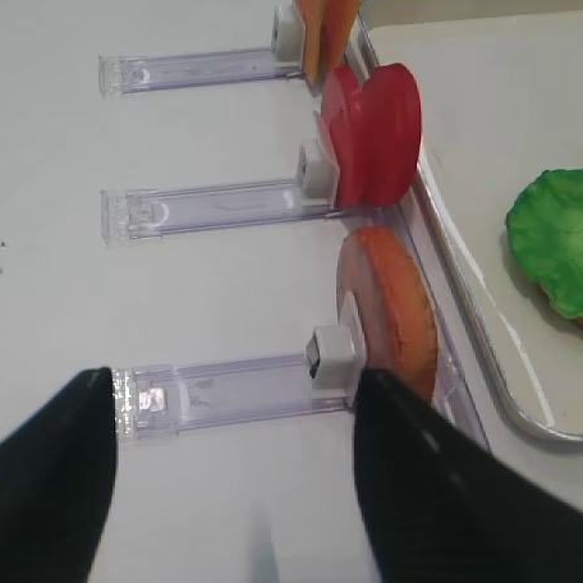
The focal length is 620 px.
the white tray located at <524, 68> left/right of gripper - Right
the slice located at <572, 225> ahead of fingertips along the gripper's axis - 24.1 cm
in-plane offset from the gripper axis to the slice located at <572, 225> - 19.8 cm right, 5.0 cm down
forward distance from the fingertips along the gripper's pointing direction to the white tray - 38.2 cm
